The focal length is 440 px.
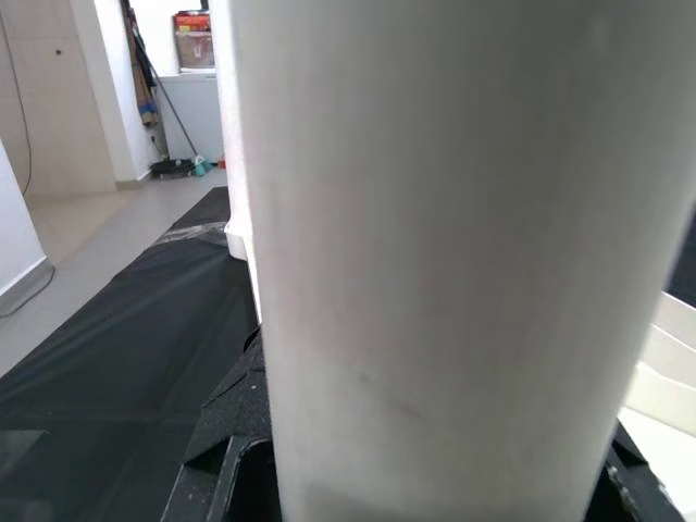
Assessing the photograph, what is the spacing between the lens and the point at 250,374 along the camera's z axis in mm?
76

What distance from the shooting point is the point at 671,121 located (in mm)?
43

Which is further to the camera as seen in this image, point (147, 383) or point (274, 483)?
point (147, 383)

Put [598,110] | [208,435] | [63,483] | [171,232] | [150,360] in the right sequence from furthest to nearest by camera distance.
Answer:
[171,232]
[150,360]
[63,483]
[208,435]
[598,110]

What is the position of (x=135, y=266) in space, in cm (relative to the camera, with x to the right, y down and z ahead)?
(-26.0, 1.1, 52.8)

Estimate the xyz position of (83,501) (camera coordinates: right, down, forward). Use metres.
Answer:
(-0.157, 0.143, 0.257)

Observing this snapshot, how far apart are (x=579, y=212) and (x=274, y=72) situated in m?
0.04

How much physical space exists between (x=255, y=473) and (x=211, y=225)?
617 millimetres

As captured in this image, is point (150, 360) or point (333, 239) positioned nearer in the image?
point (333, 239)

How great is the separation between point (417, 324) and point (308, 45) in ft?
0.10

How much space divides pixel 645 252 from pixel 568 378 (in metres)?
0.02

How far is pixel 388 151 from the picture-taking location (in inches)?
1.74

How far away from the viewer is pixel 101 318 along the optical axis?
429 millimetres

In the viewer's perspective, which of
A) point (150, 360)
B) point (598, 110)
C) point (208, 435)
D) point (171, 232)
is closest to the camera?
point (598, 110)

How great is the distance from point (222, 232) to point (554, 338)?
0.60 meters

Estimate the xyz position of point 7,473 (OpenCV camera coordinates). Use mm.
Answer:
(-216, 135, 276)

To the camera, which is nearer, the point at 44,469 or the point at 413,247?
the point at 413,247

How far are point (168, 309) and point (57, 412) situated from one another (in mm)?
140

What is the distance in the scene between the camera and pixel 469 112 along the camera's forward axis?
0.135ft

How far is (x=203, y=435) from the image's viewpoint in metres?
0.07

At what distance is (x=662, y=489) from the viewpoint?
0.203ft

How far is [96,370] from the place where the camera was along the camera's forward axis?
36.2 cm

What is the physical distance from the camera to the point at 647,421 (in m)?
0.28
